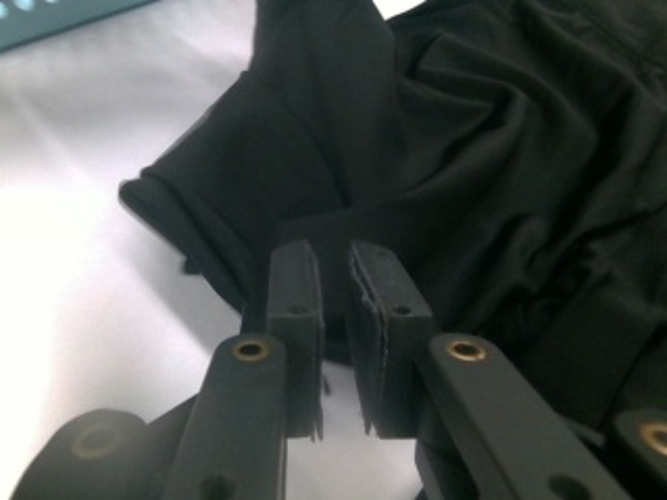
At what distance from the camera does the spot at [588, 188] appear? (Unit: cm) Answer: The depth is 17.7 cm.
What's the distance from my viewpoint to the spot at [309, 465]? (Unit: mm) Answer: Approximately 132 mm.
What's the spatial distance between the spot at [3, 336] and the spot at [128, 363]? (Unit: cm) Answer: About 5.0 cm, straight-line.
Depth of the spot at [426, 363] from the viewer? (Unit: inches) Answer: Around 2.8 in.
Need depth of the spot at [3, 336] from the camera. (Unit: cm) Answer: I'd estimate 15.1 cm.
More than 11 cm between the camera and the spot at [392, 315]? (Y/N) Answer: N
